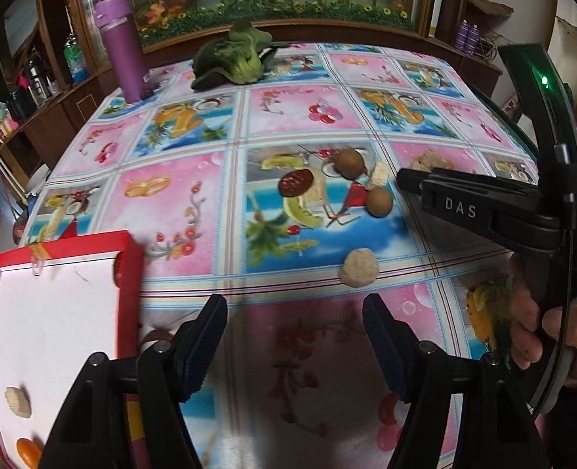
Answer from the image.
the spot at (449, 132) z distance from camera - 0.252 meters
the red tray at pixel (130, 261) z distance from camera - 0.139 meters
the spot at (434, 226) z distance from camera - 0.173 meters
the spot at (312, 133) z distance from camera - 0.235 meters
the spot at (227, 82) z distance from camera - 0.322 meters
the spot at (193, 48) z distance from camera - 0.832 meters
